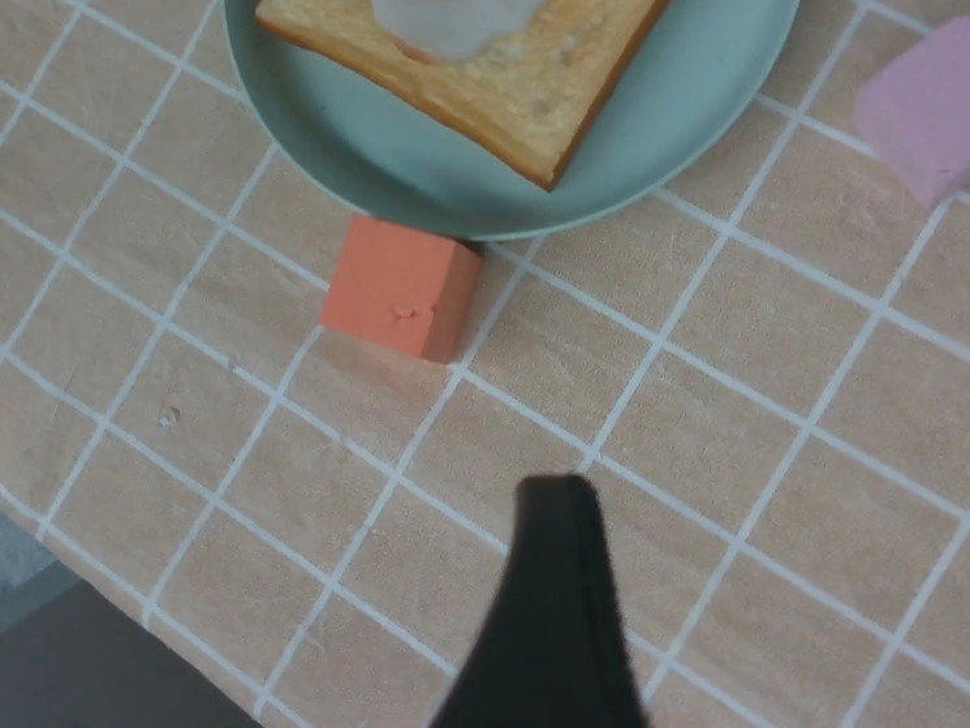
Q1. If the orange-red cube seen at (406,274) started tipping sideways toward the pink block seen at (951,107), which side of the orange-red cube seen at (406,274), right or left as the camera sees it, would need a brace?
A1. right

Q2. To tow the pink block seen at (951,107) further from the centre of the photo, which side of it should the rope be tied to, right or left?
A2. right

